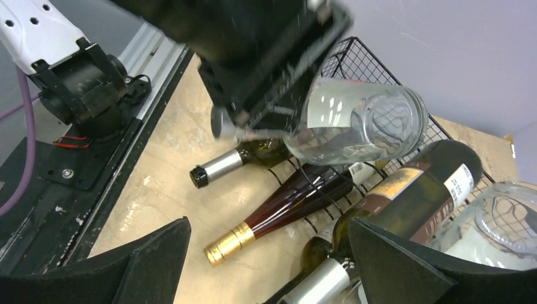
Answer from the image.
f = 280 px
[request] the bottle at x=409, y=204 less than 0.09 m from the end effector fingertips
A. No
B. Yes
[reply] A
